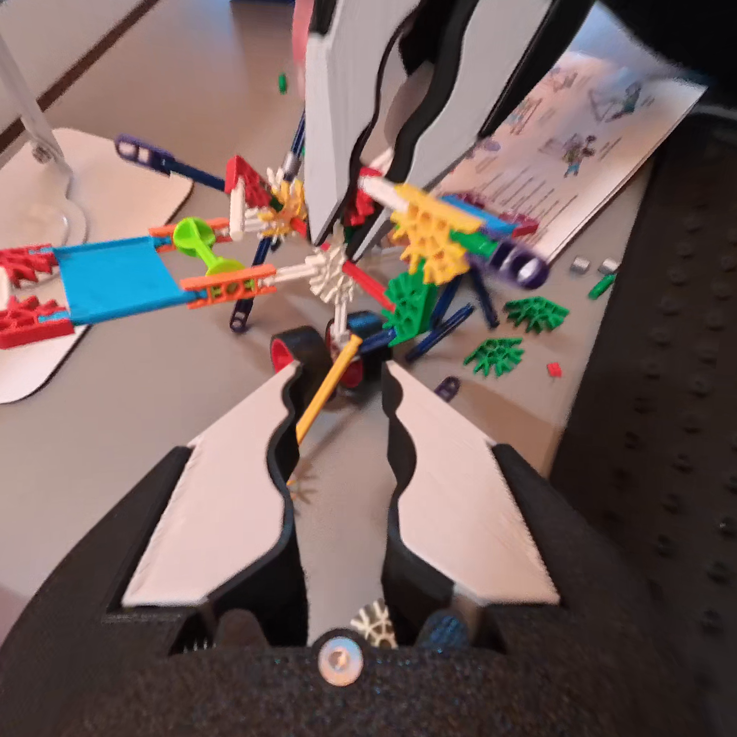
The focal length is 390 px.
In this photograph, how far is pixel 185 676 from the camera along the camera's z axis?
0.045m

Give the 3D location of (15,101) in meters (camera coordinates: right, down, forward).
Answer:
(-0.241, -0.178, 0.277)

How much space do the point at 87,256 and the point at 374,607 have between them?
0.205m

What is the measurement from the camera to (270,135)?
0.345 m

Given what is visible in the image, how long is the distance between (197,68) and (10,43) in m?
0.217

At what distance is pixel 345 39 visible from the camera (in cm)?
12.9

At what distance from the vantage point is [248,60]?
39.1cm

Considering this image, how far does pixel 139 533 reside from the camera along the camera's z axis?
0.222 feet

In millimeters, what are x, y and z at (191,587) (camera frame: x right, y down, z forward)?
(-29, 36, 59)

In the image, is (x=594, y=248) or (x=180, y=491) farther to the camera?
(x=594, y=248)

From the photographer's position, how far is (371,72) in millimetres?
136

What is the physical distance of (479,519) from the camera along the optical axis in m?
0.074

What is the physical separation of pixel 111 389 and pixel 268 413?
0.654 ft

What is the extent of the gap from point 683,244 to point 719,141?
96 mm

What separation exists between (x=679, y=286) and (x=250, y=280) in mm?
240

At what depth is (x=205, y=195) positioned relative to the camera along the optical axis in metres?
0.318

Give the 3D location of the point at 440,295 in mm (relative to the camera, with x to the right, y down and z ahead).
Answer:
(46, -45, 269)

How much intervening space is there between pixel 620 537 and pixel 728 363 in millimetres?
114

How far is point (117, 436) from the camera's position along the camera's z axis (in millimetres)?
232
